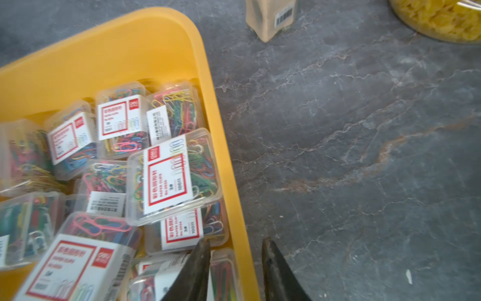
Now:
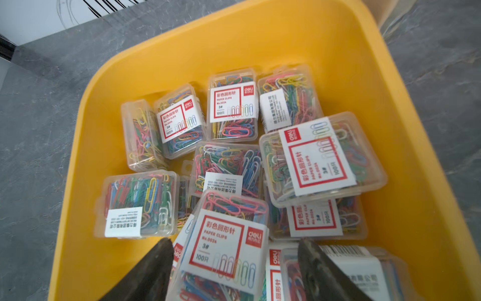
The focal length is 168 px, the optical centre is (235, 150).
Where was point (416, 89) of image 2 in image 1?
[300, 78]
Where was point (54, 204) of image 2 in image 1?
out of view
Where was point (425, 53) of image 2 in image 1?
[312, 47]
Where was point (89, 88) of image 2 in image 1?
out of view
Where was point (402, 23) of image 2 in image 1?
[300, 19]
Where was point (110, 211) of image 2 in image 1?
out of view
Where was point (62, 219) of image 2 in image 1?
out of view
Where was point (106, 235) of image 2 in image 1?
out of view
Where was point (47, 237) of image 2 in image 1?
out of view
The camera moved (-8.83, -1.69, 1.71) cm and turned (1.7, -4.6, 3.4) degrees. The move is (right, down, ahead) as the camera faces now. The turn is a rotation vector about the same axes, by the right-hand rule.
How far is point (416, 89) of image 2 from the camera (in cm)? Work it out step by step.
Same point in image 1: (300, 78)
Lens distortion: small, but non-square pixels can throw off triangulation
Depth ~ 15.3 cm
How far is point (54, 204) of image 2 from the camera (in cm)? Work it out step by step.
Same point in image 1: out of view, so can't triangulate
Depth ~ 24.4 cm
